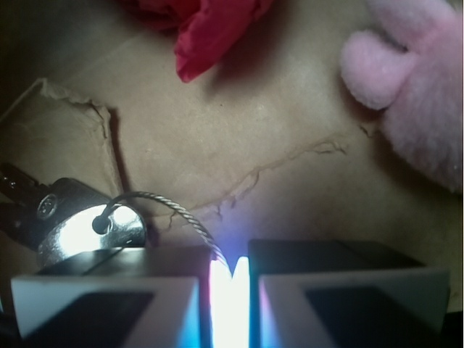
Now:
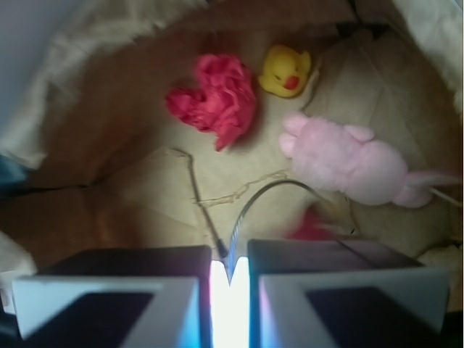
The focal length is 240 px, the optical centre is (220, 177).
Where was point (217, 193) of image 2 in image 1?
[181, 199]
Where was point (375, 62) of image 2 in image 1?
out of view
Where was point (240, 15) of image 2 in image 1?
out of view
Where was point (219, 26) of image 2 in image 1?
out of view
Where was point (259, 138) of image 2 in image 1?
[281, 63]
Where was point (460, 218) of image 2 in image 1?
out of view
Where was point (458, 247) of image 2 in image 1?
out of view
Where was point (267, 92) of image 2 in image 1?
out of view
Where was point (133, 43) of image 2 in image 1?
out of view
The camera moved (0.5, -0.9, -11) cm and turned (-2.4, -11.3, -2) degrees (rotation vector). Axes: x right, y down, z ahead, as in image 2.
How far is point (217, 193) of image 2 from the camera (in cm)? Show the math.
In image 1: (181, 199)
Lens distortion: small
Without the rotation = (181, 199) rotated by (2.4, 11.3, 2) degrees = (228, 188)
Disparity in x = 228 - 217 = 11 px
Pixels from centre = 228 - 220 = 8 px
Depth = (focal length * move right - pixels from centre * move ahead) / disparity = (240 * 0.5 - 8 * (-11)) / 11 = (120 - (-88)) / 11 = 208 / 11 = 18.9 cm
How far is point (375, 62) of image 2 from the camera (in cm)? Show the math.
In image 1: out of view, so can't triangulate
Depth ~ 14.2 cm
